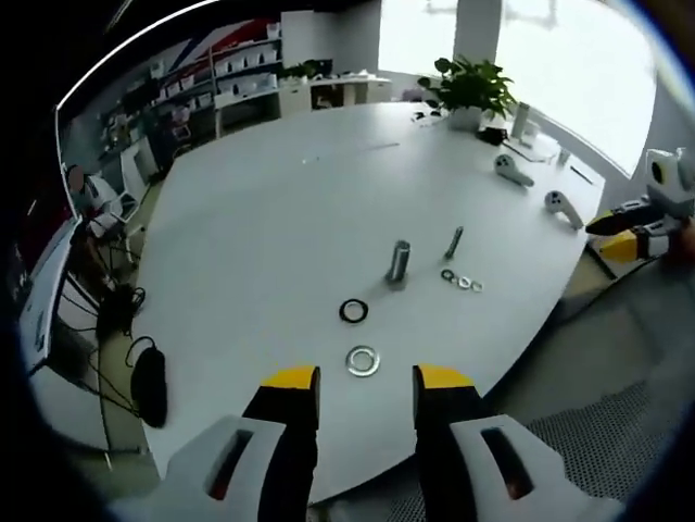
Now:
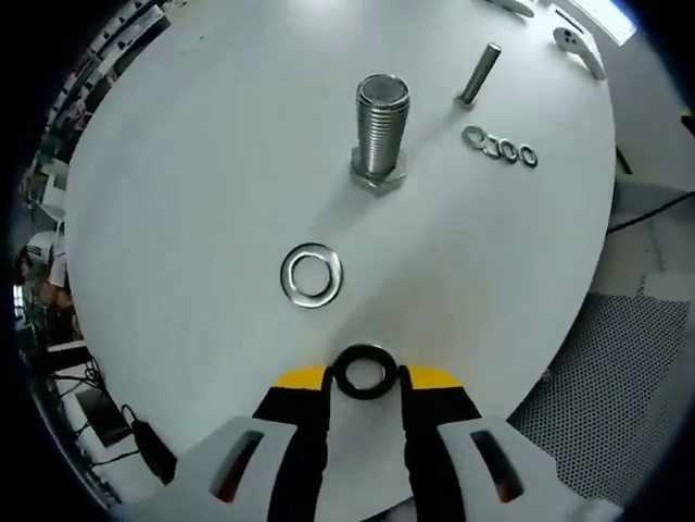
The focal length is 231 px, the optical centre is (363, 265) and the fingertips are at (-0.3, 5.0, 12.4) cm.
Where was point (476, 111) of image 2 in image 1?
[453, 261]
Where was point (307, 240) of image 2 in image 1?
[356, 298]
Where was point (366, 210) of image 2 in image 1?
[386, 295]
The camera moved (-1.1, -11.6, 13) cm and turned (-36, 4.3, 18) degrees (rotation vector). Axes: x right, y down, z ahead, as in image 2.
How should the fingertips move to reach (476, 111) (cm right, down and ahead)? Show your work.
Match in image 1: (453, 261)
Lens distortion: too large to triangulate
Estimated depth: about 13.1 cm
Right of the camera: about 8.6 cm
Down from the camera: about -11.8 cm
From the fingertips = (right, down, depth) - fingertips = (8.6, -11.8, 13.1) - (-0.3, 5.0, 12.4) = (8.9, -16.8, 0.7) cm
Between the fingers? no
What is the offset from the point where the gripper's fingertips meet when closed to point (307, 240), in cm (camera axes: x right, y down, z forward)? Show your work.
Match in image 1: (356, 298)
Lens distortion: small
Without the rotation = (356, 298) rotated by (36, -4.3, -18) degrees = (323, 149)
Shift in y = 149 - 240 = -91 px
Pixels from centre = 149 - 265 = -116 px
Depth = (focal length * move down - pixels from centre * move ahead) / shift = (231 * (-11.6) - (-116) * 13) / (-91) = (-2679.6 - (-1508)) / (-91) = -1171.6 / (-91) = 12.9 cm
Right of the camera = (x - centre x) * depth / focal length = (307 - 363) * 12.9 / 231 = -3.1 cm
Down from the camera = (y - centre y) * depth / focal length = (240 - 265) * 12.9 / 231 = -1.4 cm
From the fingertips = (right, down, depth) - fingertips = (-3.1, -1.4, 12.9) - (-0.3, 5.0, 12.4) = (-2.8, -6.4, 0.5) cm
Between the fingers? no
